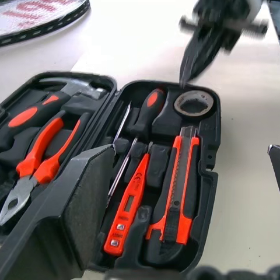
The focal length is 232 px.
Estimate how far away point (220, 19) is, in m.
0.235
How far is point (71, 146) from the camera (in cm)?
25.8
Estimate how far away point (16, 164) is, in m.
0.247
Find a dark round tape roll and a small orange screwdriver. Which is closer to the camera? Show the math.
Dark round tape roll: pixel (194, 103), depth ≈ 31.8 cm
Small orange screwdriver: pixel (130, 203), depth ≈ 21.8 cm
Compare the depths: 21.8 < 31.8
Answer: small orange screwdriver
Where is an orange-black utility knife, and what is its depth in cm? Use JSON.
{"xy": [177, 192], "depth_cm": 22.4}
